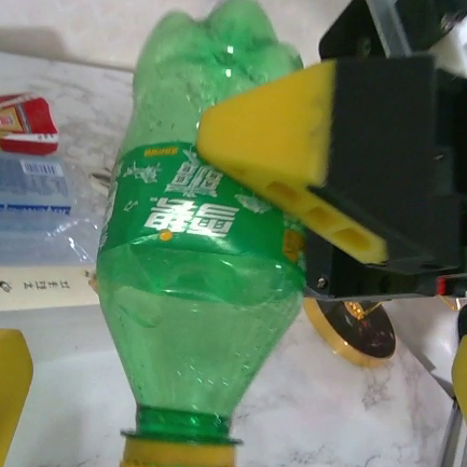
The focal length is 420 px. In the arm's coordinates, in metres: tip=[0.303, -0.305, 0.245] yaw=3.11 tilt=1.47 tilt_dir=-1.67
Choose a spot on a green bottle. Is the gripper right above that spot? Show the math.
Green bottle: at (201, 261)
Spot straight below the gripper: (208, 383)
Offset right in the image ≈ -0.014 m
Offset up in the image ≈ 0.021 m
Image right, in the arm's axes = (cos(yaw), sin(yaw)) = (cos(3.11), sin(3.11)) = (-1.000, 0.032)
Image up, in the arm's axes = (-sin(yaw), cos(yaw)) = (-0.032, -1.000)
Move = offset right · image right + offset up · image up = -0.014 · (-1.000, 0.032) + 0.021 · (-0.032, -1.000) = (0.013, -0.021) m
New position = tip + move = (0.303, -0.305) + (0.013, -0.021) = (0.316, -0.326) m
Length of the move = √(0.013² + (-0.021)²) = 0.025 m
Lined up (within 0.02 m)? 0.025 ≥ 0.02, so no
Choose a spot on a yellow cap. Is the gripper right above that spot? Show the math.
Yellow cap: at (150, 461)
Spot straight below the gripper: (208, 383)
Offset right in the image ≈ -0.007 m
Offset up in the image ≈ -0.015 m
Image right, in the arm's axes = (cos(yaw), sin(yaw)) = (cos(3.11), sin(3.11)) = (-1.000, 0.032)
Image up, in the arm's axes = (-sin(yaw), cos(yaw)) = (-0.032, -1.000)
Move = offset right · image right + offset up · image up = -0.007 · (-1.000, 0.032) + (-0.015) · (-0.032, -1.000) = (0.007, 0.015) m
New position = tip + move = (0.303, -0.305) + (0.007, 0.015) = (0.310, -0.290) m
Length of the move = √(0.007² + 0.015²) = 0.017 m
Lined up (within 0.02 m)? 0.017 < 0.02, so yes
